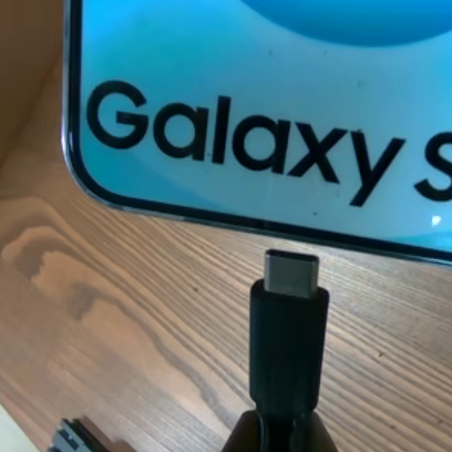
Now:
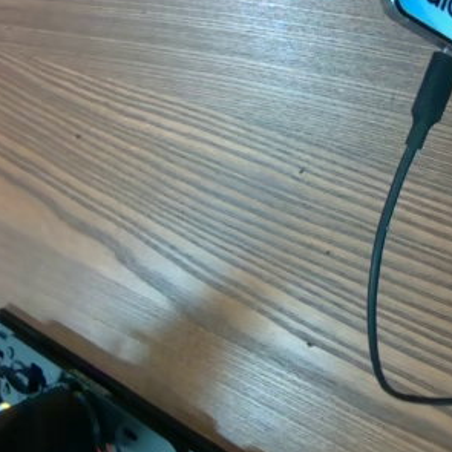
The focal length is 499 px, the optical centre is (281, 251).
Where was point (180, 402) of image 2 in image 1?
out of view
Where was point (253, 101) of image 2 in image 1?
[350, 293]
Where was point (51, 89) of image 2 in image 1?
[183, 249]
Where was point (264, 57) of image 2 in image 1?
[364, 263]
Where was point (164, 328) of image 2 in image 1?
out of view
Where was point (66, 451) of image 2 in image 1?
out of view
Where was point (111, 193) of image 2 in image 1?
[211, 340]
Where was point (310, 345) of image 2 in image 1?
out of view
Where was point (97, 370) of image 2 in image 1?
out of view
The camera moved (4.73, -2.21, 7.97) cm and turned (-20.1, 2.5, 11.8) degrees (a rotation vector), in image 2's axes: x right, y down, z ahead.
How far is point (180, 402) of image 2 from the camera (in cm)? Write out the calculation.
Match in image 1: out of view, so can't triangulate
Depth by eye ≈ 38.1 cm
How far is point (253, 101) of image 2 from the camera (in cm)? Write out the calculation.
Match in image 1: (350, 293)
Lens distortion: small
With the camera's turn undone = (350, 293) rotated by (20.1, -2.5, -11.8) degrees = (319, 103)
Parallax in x = 319 - 253 = 66 px
Pixels from centre = 319 - 281 = 38 px
Depth = (focal length · move right - pixels from centre · move ahead) / parallax = (499 · 4.73 - 38 · 7.97) / 66 = (2360.27 - 302.86) / 66 = 2057.41 / 66 = 31.2 cm
